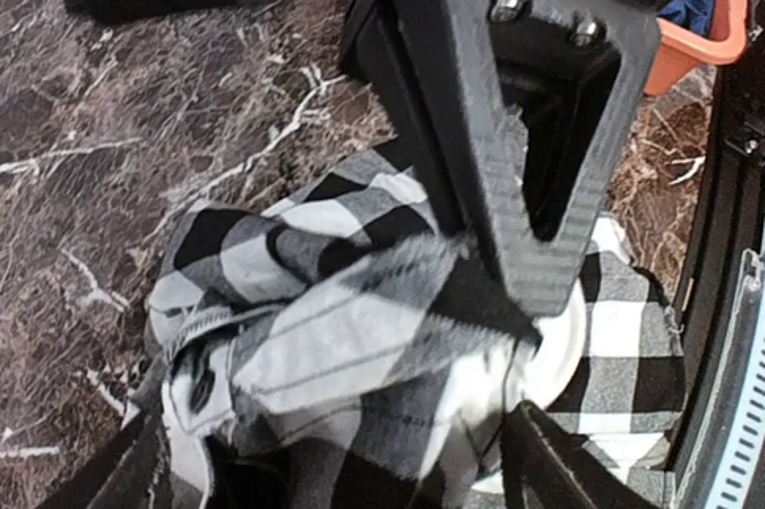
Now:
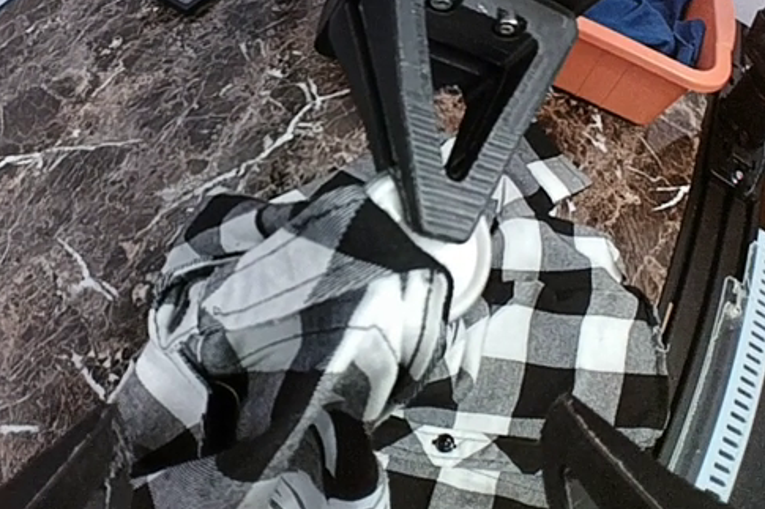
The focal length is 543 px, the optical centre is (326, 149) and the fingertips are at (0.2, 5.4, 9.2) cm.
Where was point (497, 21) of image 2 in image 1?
[573, 31]
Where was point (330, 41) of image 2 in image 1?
[359, 63]
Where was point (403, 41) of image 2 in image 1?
[465, 71]
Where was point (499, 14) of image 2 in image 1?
[574, 22]
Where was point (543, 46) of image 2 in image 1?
[626, 55]
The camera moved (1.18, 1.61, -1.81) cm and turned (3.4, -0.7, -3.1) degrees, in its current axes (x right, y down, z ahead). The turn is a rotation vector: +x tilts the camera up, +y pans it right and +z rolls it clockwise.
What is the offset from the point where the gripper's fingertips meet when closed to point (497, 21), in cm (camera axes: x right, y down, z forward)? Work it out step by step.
Match in image 1: (573, 31)
Lens distortion: too large to triangulate
Depth ≈ 14.2 cm
Right of the camera ≈ 4.7 cm
Down from the camera ≈ -3.5 cm
From the fingertips = (right, down, depth) − fingertips = (4.7, -3.5, 14.2) − (0.2, 5.4, 9.2) = (4.5, -8.9, 5.0) cm
If I closed now, would that point be between the fingertips? no
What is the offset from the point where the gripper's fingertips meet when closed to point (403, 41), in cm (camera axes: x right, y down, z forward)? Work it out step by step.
Match in image 1: (465, 71)
Lens distortion: small
With the camera's turn undone = (465, 71) rotated by (-3.4, 0.7, 3.1) degrees = (474, 111)
Shift in x = 474 − 403 = 71 px
Pixels from centre = 474 − 326 = 148 px
Depth = (focal length × move right − pixels from centre × move ahead) / shift = (543 × 1.18 − 148 × (-1.81)) / 71 = (640.74 − (-267.88)) / 71 = 908.62 / 71 = 12.8 cm
Right of the camera = (x − centre x) × depth / focal length = (403 − 326) × 12.8 / 543 = 1.8 cm
Down from the camera = (y − centre y) × depth / focal length = (41 − 149) × 12.8 / 543 = -2.5 cm
From the fingertips = (right, down, depth) − fingertips = (1.8, -2.5, 12.8) − (0.2, 5.4, 9.2) = (1.6, -7.9, 3.6) cm
If I closed now, would that point be between the fingertips? no
